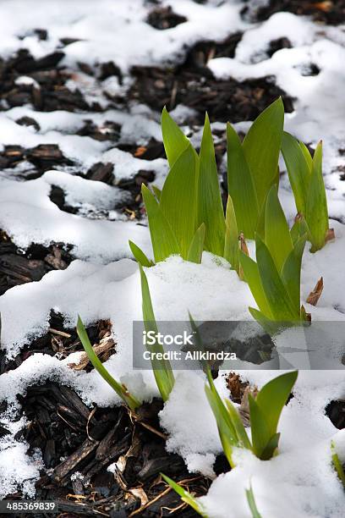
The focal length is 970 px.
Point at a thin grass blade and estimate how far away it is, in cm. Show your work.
Location: (103, 370)
Endpoints: (78, 316), (134, 409)
Size in pixels = √((134 - 78)² + (409 - 316)²) = 109 px
Real size ≈ 7.5 cm
Distance = focal length · real size / size in pixels = 970 · 7.5 / 109 = 66.7 cm
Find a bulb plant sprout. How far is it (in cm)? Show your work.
Location: (188, 203)
Endpoints: (165, 110), (194, 261)
Size in pixels = √((194 - 165)² + (261 - 110)²) = 154 px
Real size ≈ 11.9 cm
Distance = focal length · real size / size in pixels = 970 · 11.9 / 154 = 75.0 cm
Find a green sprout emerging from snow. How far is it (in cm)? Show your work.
Location: (156, 364)
Endpoints: (138, 406), (139, 264)
Size in pixels = √((139 - 138)² + (406 - 264)²) = 142 px
Real size ≈ 9.8 cm
Distance = focal length · real size / size in pixels = 970 · 9.8 / 142 = 66.9 cm
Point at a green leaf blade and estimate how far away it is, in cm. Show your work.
Location: (210, 195)
Endpoints: (205, 115), (216, 254)
Size in pixels = √((216 - 205)² + (254 - 115)²) = 139 px
Real size ≈ 10.8 cm
Distance = focal length · real size / size in pixels = 970 · 10.8 / 139 = 75.4 cm
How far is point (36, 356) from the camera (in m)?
0.751
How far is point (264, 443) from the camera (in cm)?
64.0
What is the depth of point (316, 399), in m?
0.695
